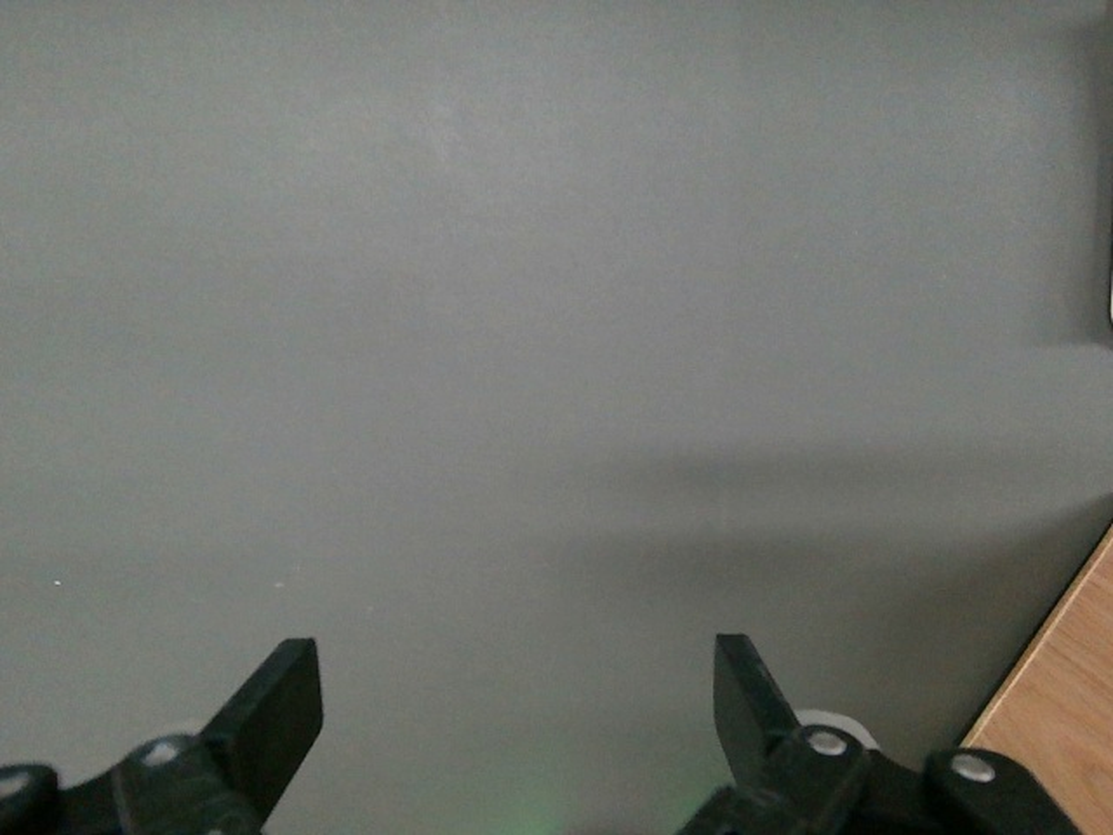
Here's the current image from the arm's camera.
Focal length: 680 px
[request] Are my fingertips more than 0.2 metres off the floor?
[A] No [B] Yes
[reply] B
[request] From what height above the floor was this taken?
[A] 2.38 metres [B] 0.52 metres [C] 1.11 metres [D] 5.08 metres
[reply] B
